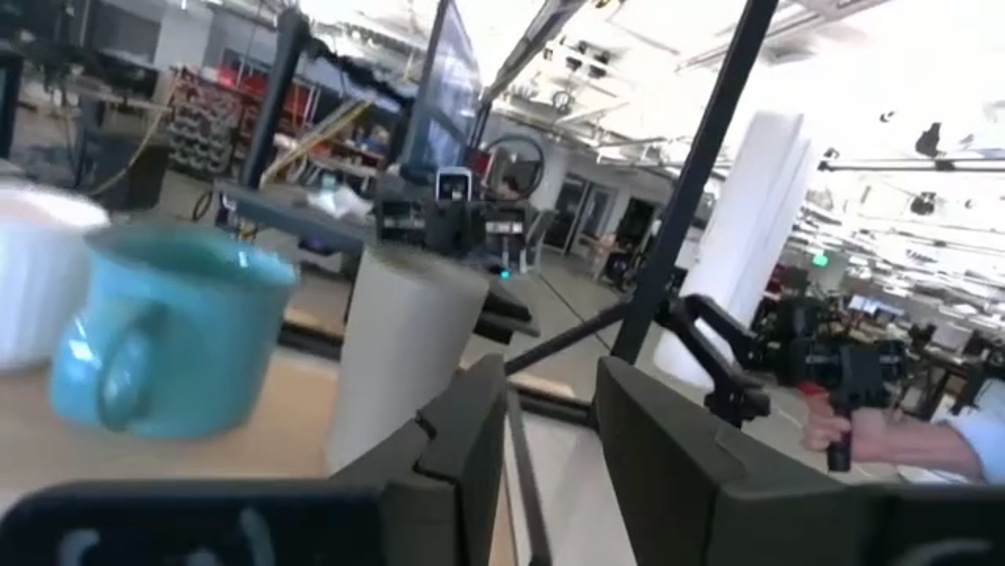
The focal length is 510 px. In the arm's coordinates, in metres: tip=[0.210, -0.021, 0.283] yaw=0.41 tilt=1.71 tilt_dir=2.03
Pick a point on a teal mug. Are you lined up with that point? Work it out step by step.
Teal mug: at (159, 337)
Where the gripper would land if it went straight down: below the picture
Error right in the picture ≈ -0.168 m
Error up in the picture ≈ 0.146 m
Picture right, in the arm's axes = (cos(yaw), sin(yaw)) = (cos(0.41), sin(0.41)) = (0.917, 0.399)
Picture up, in the arm's axes = (-sin(yaw), cos(yaw)) = (-0.399, 0.917)
Move = error right × picture right + error up × picture up = -0.168 × (0.917, 0.399) + 0.146 × (-0.399, 0.917) = (-0.212, 0.067) m
New position = tip + move = (0.210, -0.021) + (-0.212, 0.067) = (-0.002, 0.046) m
Distance to move = √((-0.212)² + 0.067²) = 0.222 m
Lined up (within 0.02 m)? 0.222 ≥ 0.02, so no
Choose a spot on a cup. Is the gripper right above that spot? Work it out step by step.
Cup: at (401, 370)
Where the gripper would land if it went straight down: below the picture
Error right in the picture ≈ -0.046 m
Error up in the picture ≈ 0.177 m
Picture right, in the arm's axes = (cos(yaw), sin(yaw)) = (cos(0.41), sin(0.41)) = (0.917, 0.399)
Picture up, in the arm's axes = (-sin(yaw), cos(yaw)) = (-0.399, 0.917)
Move = error right × picture right + error up × picture up = -0.046 × (0.917, 0.399) + 0.177 × (-0.399, 0.917) = (-0.113, 0.144) m
New position = tip + move = (0.210, -0.021) + (-0.113, 0.144) = (0.097, 0.123) m
Distance to move = √((-0.113)² + 0.144²) = 0.183 m
Lined up (within 0.02 m)? 0.183 ≥ 0.02, so no
